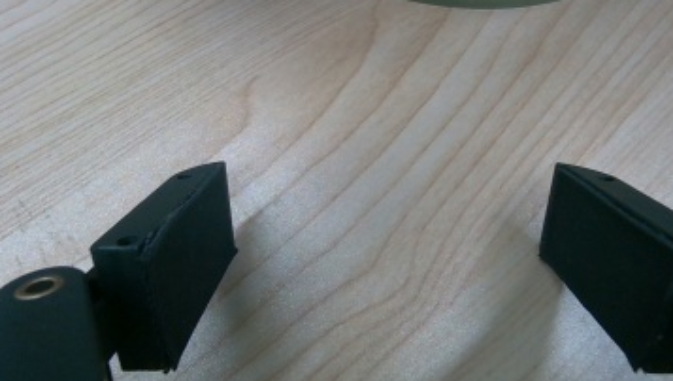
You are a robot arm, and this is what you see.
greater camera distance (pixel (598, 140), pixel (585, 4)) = Pixel (585, 4).
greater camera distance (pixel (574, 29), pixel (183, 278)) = Pixel (574, 29).
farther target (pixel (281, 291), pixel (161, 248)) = Pixel (281, 291).
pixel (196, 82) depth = 0.126 m.
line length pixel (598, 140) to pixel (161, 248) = 0.114 m.
